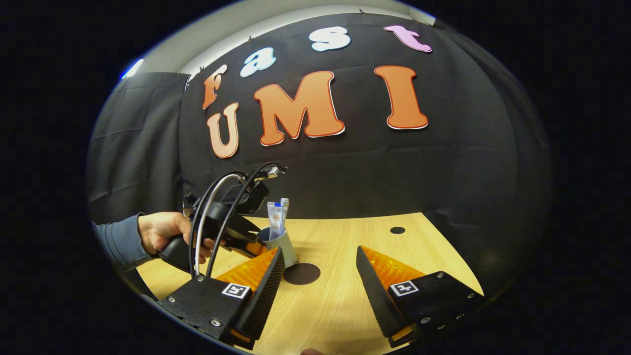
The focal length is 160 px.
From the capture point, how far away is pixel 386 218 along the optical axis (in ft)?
1.729

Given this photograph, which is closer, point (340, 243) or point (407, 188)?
point (340, 243)

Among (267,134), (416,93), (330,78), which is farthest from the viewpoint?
(267,134)

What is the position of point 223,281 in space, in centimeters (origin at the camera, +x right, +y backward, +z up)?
(-6.0, -6.8, -7.2)

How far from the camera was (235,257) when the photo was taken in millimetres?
373

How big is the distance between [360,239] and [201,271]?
0.477 m

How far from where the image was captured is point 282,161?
59.9 centimetres

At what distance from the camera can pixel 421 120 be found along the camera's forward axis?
393mm

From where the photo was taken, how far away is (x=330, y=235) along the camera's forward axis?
0.475m

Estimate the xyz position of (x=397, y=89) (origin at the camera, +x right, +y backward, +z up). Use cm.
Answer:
(26.8, -38.5, 35.1)

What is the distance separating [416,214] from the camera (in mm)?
495

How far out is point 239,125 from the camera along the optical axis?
611 mm

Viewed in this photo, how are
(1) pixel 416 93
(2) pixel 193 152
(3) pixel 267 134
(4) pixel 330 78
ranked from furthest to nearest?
(2) pixel 193 152
(3) pixel 267 134
(4) pixel 330 78
(1) pixel 416 93

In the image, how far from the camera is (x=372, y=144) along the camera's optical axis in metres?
0.479

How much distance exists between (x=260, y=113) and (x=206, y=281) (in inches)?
26.09

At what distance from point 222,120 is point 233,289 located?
834 mm

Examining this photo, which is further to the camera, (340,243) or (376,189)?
(376,189)

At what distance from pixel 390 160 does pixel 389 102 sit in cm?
22.2

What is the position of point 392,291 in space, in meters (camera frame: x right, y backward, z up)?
(0.044, -0.062, -0.072)

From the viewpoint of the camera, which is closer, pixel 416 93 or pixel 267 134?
pixel 416 93

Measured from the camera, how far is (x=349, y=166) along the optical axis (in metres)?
0.528

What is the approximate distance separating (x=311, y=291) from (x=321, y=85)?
26.33 inches

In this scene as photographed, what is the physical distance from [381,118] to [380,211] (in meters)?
0.371
